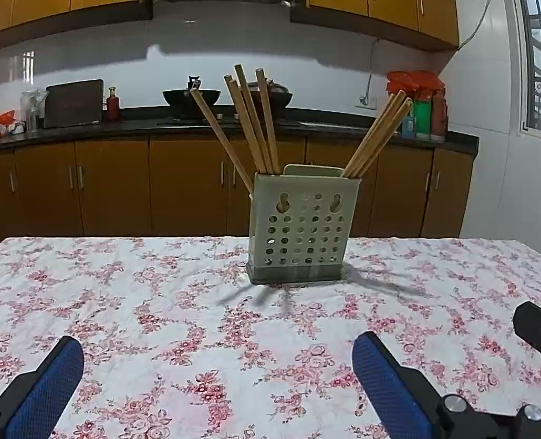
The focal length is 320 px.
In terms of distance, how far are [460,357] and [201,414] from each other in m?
0.277

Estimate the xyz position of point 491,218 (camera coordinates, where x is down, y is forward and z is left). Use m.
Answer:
(-0.034, 1.669, -1.385)

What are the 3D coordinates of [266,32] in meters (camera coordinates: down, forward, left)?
(-1.224, 1.874, -0.019)

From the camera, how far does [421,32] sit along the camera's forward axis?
5.507 ft

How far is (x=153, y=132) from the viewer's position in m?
1.413

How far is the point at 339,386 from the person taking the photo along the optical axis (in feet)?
0.835

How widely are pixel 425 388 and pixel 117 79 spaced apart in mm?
2190

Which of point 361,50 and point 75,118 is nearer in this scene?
point 75,118

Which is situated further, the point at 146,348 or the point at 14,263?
the point at 14,263

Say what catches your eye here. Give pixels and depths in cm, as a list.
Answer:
- perforated holder (298, 228): 40.3 cm

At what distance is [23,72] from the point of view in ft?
5.222

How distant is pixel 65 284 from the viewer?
35.5 cm

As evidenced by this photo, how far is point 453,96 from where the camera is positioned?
1.934m

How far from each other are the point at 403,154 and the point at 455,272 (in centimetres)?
133.9

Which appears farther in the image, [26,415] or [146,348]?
[146,348]

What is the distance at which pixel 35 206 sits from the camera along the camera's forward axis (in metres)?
1.388

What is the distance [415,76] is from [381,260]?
6.559 ft

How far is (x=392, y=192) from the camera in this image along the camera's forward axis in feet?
5.738
